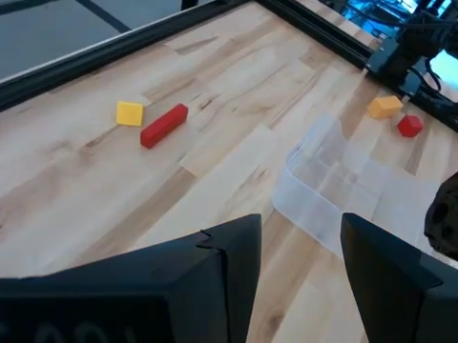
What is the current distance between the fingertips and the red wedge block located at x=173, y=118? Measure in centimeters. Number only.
34.2
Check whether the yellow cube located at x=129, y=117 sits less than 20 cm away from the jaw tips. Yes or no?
no
